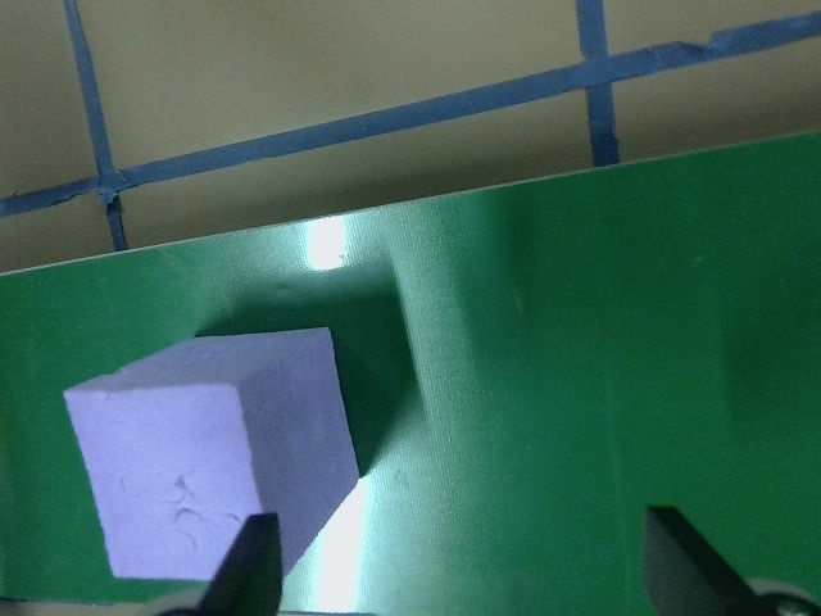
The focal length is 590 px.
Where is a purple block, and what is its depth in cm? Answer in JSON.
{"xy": [212, 433], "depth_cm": 16.7}
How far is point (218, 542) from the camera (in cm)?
17.3
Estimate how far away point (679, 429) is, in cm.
18.6
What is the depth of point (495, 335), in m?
0.197
